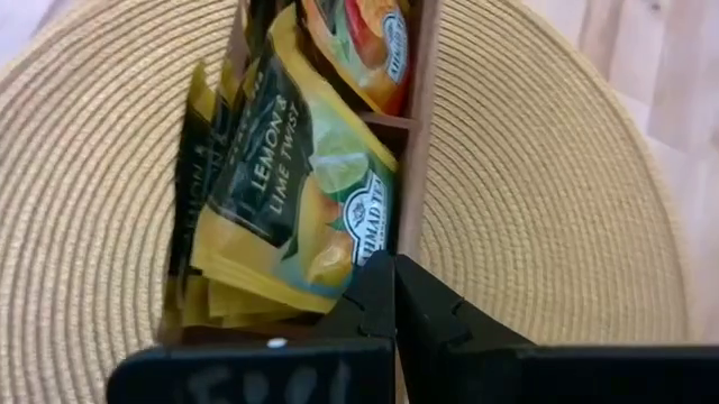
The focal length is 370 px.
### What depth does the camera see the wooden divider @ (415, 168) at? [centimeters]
13.0 centimeters

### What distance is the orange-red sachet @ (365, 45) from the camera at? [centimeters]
12.4 centimeters

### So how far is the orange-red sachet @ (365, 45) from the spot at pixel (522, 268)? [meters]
0.133 meters

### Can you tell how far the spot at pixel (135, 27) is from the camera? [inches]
6.9 inches

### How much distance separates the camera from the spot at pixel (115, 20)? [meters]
0.175 meters

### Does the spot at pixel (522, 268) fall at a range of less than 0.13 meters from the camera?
no

